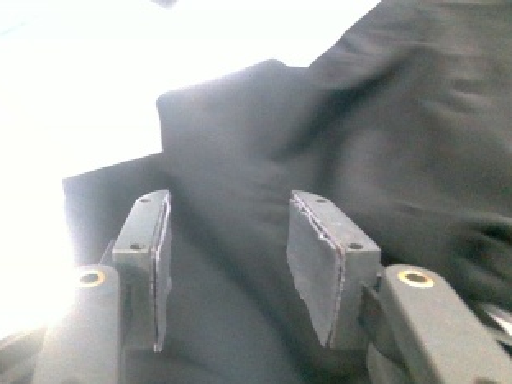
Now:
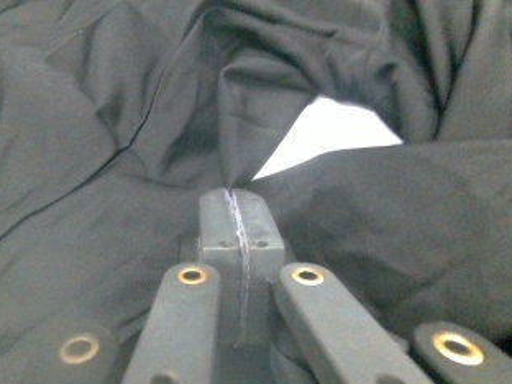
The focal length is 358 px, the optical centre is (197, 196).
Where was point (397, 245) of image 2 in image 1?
out of view
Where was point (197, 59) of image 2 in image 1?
hidden
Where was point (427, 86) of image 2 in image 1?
out of view
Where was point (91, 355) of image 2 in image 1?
on the gripper
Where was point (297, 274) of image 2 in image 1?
on the gripper
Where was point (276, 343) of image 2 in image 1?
on the gripper
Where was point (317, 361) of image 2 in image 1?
on the gripper
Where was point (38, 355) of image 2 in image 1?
on the gripper
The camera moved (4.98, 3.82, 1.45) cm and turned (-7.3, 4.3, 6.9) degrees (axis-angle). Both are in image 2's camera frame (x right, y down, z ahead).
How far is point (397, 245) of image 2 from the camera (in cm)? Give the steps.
In image 1: out of view, so can't triangulate
Depth ≈ 9.9 cm
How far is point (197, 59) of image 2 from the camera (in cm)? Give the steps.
In image 1: hidden, so can't triangulate
Depth ≈ 14.9 cm
